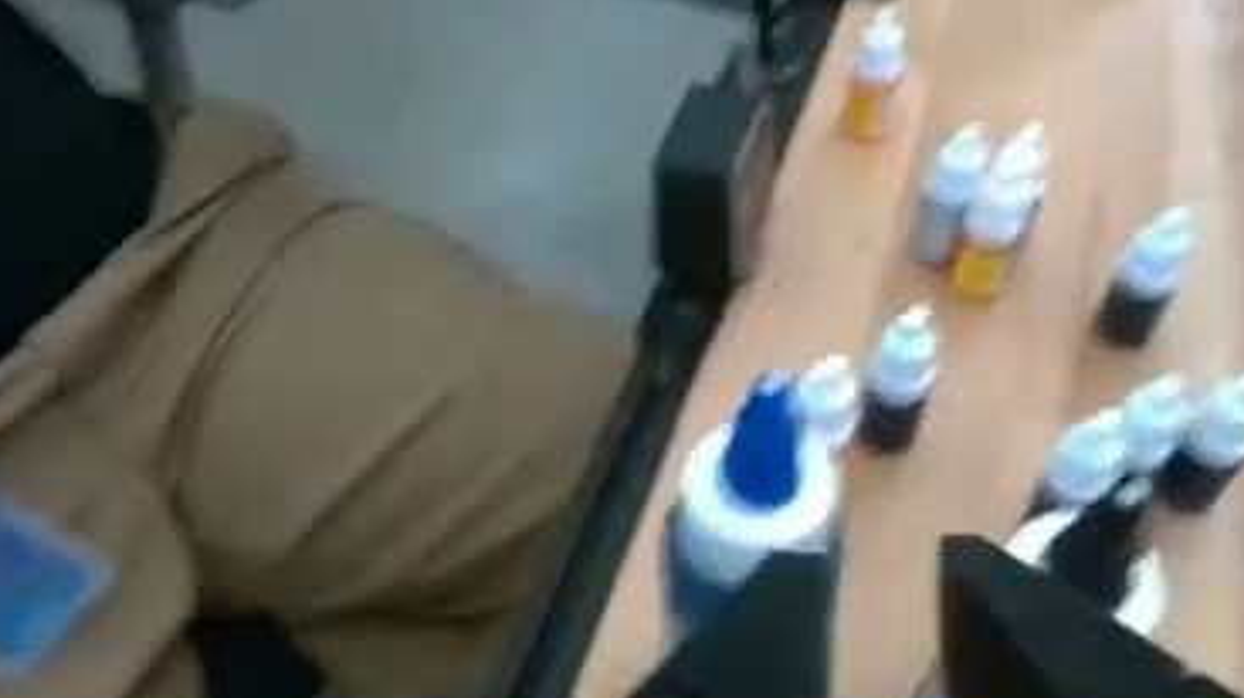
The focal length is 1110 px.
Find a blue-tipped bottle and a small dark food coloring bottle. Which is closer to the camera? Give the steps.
Blue-tipped bottle: at (754, 513), depth ≈ 18.7 cm
Small dark food coloring bottle: at (1235, 415), depth ≈ 28.5 cm
Comparison: 18.7 < 28.5
Closer: blue-tipped bottle
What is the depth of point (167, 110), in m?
0.624
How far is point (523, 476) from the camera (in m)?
0.543
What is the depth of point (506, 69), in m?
1.794
